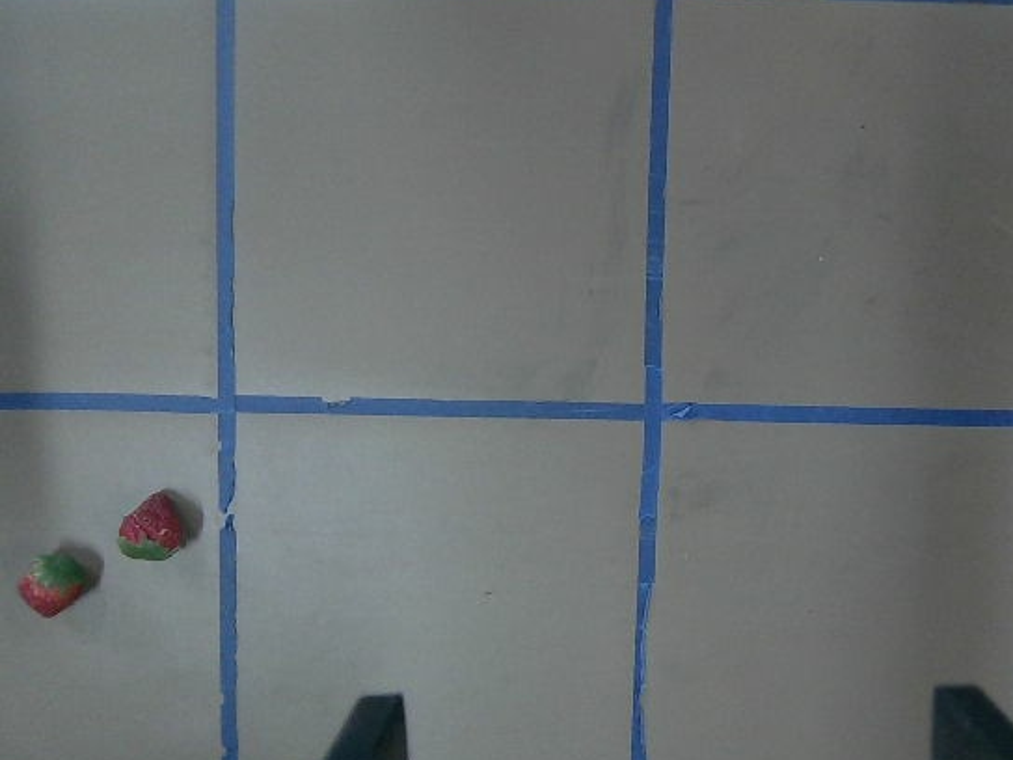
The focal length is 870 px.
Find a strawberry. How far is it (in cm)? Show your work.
Location: (151, 531)
Endpoints: (135, 511), (171, 556)
Size in the image = √((171 - 135)² + (556 - 511)²) = 58 px
Actual size ≈ 3.2 cm
Distance = focal length · actual size / size in the image = 870 · 3.2 / 58 = 48.0 cm
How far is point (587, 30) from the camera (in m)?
0.481
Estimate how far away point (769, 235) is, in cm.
49.3
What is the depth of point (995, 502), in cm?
50.8
